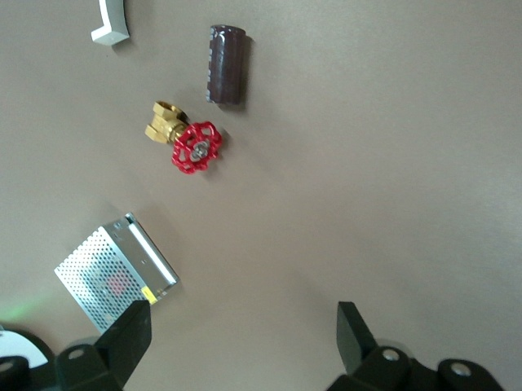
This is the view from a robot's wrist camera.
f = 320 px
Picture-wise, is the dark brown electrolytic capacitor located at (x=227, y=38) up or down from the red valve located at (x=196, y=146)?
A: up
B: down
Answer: A: up
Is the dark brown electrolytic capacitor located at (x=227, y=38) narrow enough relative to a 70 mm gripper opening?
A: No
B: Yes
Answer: B: Yes
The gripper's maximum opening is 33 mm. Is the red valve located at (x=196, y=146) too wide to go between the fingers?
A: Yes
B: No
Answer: A: Yes
